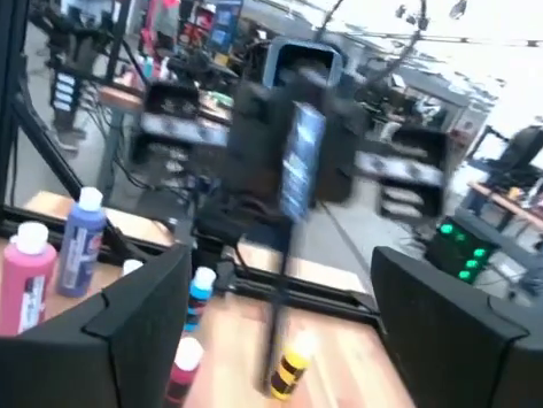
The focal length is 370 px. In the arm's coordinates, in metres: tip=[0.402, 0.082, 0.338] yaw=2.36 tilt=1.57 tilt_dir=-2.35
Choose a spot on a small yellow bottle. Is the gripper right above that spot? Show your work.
Small yellow bottle: pixel (286, 370)
Where the gripper would land: below the picture
Gap right in the picture: about 0.138 m
Gap up in the picture: about 0.286 m
Picture right, in the arm's axes = (cos(yaw), sin(yaw)) = (cos(2.36), sin(2.36)) = (-0.710, 0.704)
Picture up, in the arm's axes = (-sin(yaw), cos(yaw)) = (-0.704, -0.710)
Move = gap right * picture right + gap up * picture up = 0.138 * (-0.710, 0.704) + 0.286 * (-0.704, -0.710) = (-0.299, -0.106) m
Target = tip + move = (0.402, 0.082) + (-0.299, -0.106) = (0.103, -0.024) m
Length of the move = sqrt((-0.299)^2 + (-0.106)^2) = 0.317 m
Lined up (within 0.02 m)? 0.317 >= 0.02, so no
